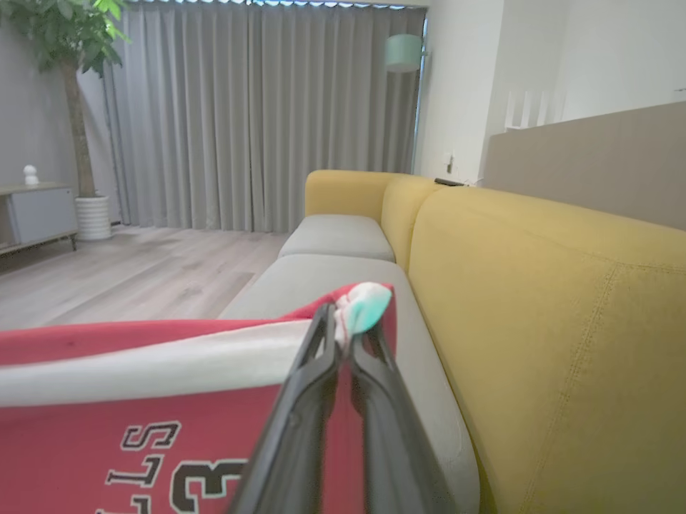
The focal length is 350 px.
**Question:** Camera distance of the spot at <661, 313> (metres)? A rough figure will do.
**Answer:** 0.39 m

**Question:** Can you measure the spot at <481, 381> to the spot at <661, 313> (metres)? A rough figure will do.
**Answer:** 0.30 m

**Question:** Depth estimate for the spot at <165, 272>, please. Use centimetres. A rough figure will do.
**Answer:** 225 cm

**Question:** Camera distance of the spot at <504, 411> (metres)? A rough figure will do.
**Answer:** 0.53 m

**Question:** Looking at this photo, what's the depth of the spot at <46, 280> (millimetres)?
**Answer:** 2010 mm

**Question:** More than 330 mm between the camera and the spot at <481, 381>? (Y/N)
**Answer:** Y

